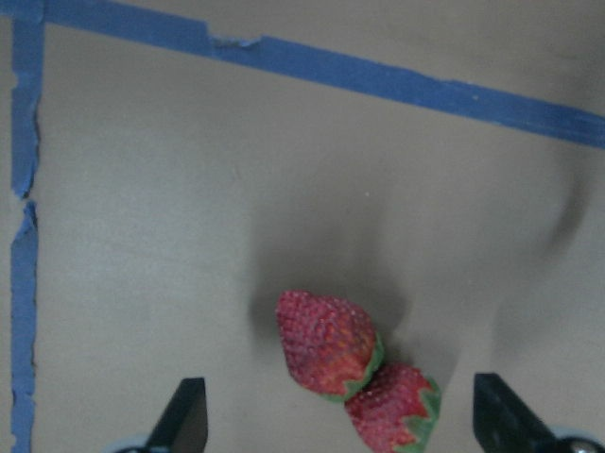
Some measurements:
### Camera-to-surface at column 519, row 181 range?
14.3 cm

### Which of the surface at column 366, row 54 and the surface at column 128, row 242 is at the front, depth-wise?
the surface at column 366, row 54

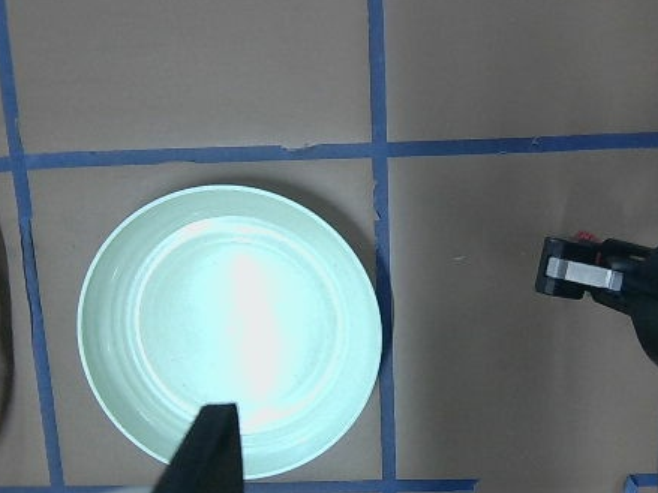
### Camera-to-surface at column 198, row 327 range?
48.0 cm

